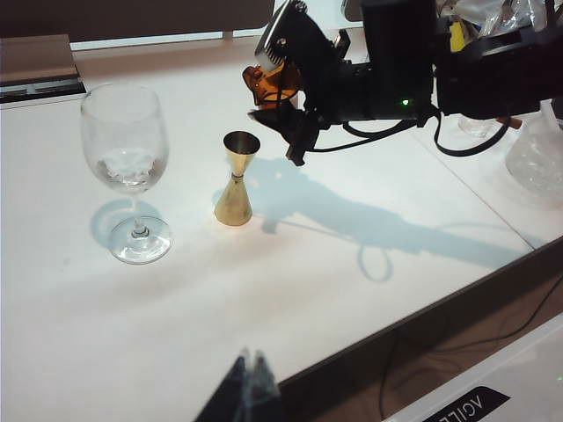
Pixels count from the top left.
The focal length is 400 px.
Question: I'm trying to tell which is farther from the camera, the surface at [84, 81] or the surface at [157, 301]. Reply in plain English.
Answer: The surface at [84, 81] is further.

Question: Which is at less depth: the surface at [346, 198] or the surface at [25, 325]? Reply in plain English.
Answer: The surface at [25, 325] is nearer the lens.

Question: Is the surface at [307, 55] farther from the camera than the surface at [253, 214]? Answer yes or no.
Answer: No.

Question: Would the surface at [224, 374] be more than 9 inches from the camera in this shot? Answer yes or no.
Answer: Yes.

